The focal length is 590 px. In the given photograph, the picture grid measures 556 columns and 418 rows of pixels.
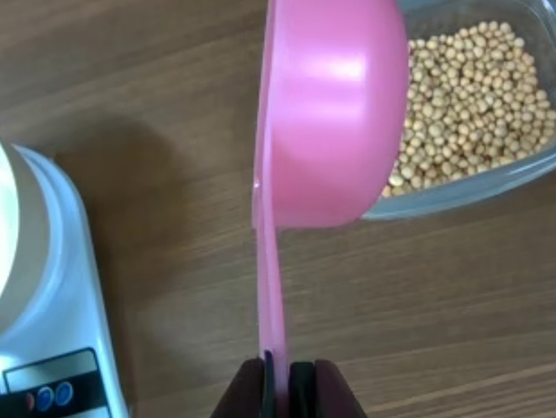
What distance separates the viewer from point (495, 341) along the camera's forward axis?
1.166 feet

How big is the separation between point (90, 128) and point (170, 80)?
0.07 metres

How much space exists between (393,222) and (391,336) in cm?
7.1

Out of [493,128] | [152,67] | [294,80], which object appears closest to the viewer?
[294,80]

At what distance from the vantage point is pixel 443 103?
338 millimetres

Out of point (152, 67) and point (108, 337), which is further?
point (152, 67)

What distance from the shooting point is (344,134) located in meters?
0.12

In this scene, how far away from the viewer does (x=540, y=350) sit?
34.9 cm

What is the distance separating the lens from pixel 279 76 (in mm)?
119

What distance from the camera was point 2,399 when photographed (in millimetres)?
372

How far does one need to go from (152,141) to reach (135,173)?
0.03 m

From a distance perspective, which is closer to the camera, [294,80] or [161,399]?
[294,80]

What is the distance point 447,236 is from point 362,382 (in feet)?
0.35

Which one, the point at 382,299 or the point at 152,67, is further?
the point at 152,67

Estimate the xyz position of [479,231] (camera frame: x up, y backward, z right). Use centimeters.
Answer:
(-1.4, -36.7, 12.7)

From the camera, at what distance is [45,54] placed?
0.45 metres

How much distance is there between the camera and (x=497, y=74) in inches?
13.66

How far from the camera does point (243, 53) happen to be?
420mm

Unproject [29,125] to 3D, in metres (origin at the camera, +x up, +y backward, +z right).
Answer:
(0.064, -0.446, -0.190)

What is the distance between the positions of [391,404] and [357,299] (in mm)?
66

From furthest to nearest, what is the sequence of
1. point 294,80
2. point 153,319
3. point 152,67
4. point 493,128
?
point 152,67 > point 153,319 > point 493,128 > point 294,80

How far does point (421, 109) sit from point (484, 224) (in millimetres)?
88

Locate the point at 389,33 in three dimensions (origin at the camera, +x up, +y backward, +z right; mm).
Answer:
(37, -122, 24)
